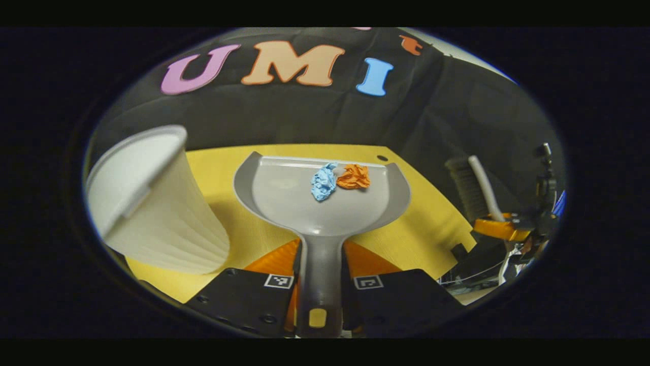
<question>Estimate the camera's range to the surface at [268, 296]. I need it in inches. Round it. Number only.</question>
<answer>2</answer>
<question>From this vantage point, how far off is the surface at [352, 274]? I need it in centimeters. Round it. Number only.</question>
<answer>8</answer>
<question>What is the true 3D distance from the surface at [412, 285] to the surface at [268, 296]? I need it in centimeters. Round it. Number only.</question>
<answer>7</answer>
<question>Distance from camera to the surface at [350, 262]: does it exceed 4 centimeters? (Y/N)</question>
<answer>Y</answer>
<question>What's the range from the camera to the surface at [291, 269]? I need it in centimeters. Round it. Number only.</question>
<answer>8</answer>
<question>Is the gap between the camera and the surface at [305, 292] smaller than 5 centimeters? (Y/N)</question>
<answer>N</answer>
